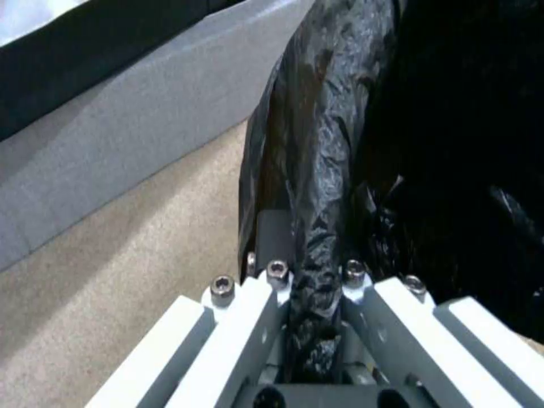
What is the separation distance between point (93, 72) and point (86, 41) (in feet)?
0.134

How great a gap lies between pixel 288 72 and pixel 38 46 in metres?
0.314

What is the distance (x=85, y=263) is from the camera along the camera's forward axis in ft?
1.482

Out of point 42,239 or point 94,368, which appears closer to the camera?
point 94,368

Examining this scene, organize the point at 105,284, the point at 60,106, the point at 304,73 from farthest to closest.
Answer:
the point at 105,284 → the point at 60,106 → the point at 304,73

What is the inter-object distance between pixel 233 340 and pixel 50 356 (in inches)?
18.11

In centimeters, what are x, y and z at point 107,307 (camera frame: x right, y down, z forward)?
(-25.5, 12.2, 42.2)

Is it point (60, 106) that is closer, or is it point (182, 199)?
point (60, 106)

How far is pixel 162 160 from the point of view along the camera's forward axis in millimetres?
541

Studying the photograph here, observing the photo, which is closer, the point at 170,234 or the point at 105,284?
the point at 105,284

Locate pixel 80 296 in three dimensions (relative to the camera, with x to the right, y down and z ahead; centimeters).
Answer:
(-30.1, 11.0, 42.7)

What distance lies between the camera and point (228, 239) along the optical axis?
495 millimetres

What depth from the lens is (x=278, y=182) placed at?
4.61 inches

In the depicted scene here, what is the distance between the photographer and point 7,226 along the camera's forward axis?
0.399m

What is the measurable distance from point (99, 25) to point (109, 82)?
74 mm

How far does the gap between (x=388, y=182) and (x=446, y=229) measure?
0.057m

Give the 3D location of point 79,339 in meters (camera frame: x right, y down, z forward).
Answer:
(-0.281, 0.150, 0.398)

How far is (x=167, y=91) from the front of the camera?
0.471 m

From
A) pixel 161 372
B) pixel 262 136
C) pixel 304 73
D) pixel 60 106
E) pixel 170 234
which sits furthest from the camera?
pixel 170 234

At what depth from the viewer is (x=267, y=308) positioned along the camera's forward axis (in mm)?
80

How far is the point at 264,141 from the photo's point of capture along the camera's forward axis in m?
0.127

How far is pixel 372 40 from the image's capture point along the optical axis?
10.4 centimetres

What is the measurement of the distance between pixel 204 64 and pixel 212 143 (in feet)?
0.454
